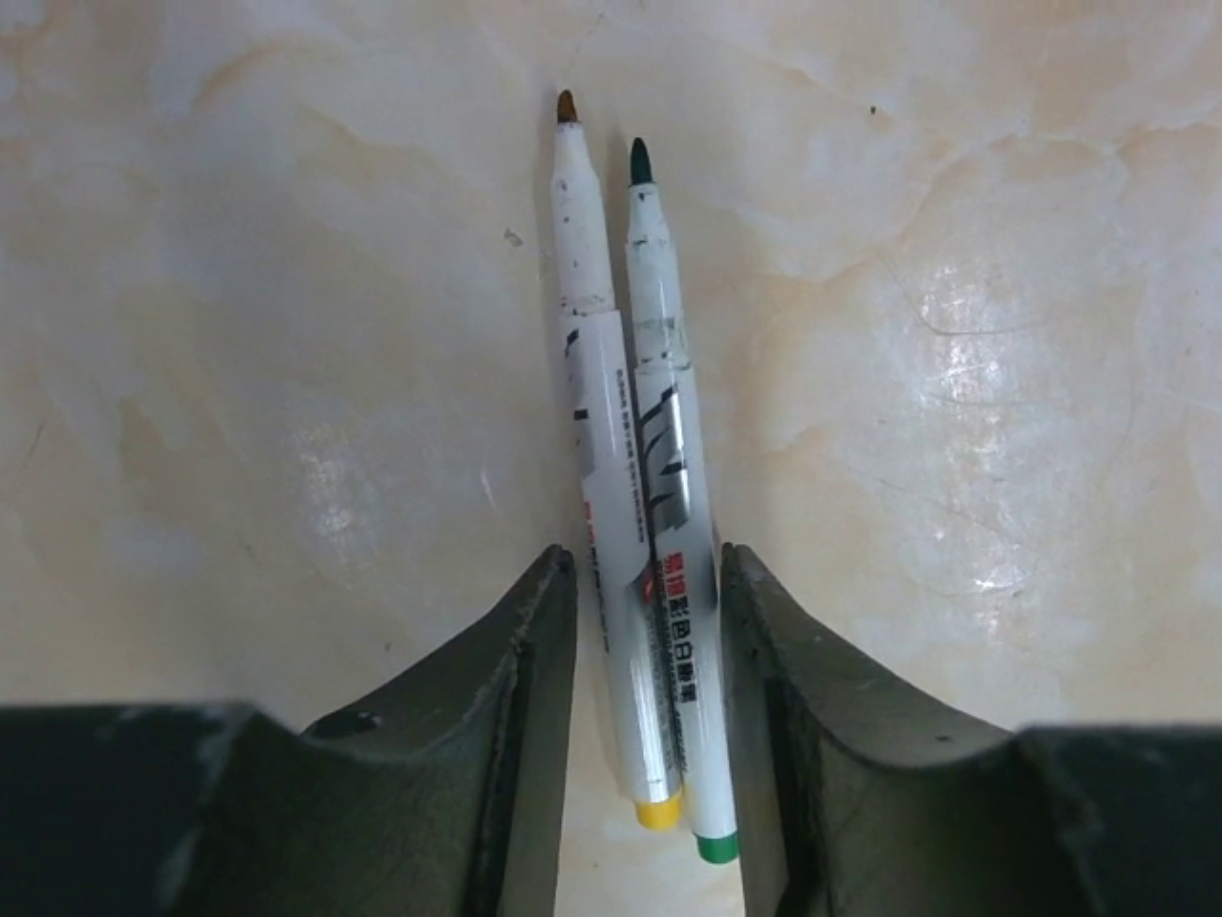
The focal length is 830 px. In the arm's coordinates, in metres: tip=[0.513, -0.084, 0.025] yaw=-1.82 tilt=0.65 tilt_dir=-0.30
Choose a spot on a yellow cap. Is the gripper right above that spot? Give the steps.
Yellow cap: at (655, 812)
Going straight down, the gripper lands at: (649, 565)
Gap right in the picture ~ 0.002 m
Gap up in the picture ~ -0.047 m
Picture right, in the arm's axes = (cos(yaw), sin(yaw)) = (cos(-1.82), sin(-1.82)) = (-0.247, -0.969)
Picture up, in the arm's axes = (-sin(yaw), cos(yaw)) = (0.969, -0.247)
Move = gap right * picture right + gap up * picture up = 0.002 * (-0.247, -0.969) + (-0.047) * (0.969, -0.247) = (-0.046, 0.010) m
Goal = tip + move = (0.513, -0.084) + (-0.046, 0.010) = (0.467, -0.074) m
Length of the move = sqrt((-0.046)**2 + 0.010**2) = 0.047 m
Lined up (within 0.02 m)? 0.047 >= 0.02, so no
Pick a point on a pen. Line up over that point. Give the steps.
Pen: at (667, 383)
Going straight down, the gripper lands at: (649, 565)
Gap right in the picture ~ 0.003 m
Gap up in the picture ~ 0.034 m
Picture right, in the arm's axes = (cos(yaw), sin(yaw)) = (cos(-1.82), sin(-1.82)) = (-0.247, -0.969)
Picture up, in the arm's axes = (-sin(yaw), cos(yaw)) = (0.969, -0.247)
Move = gap right * picture right + gap up * picture up = 0.003 * (-0.247, -0.969) + 0.034 * (0.969, -0.247) = (0.032, -0.011) m
Goal = tip + move = (0.513, -0.084) + (0.032, -0.011) = (0.545, -0.095) m
Length of the move = sqrt(0.032**2 + (-0.011)**2) = 0.034 m
Lined up before moving (within 0.02 m)? 0.034 >= 0.02, so no
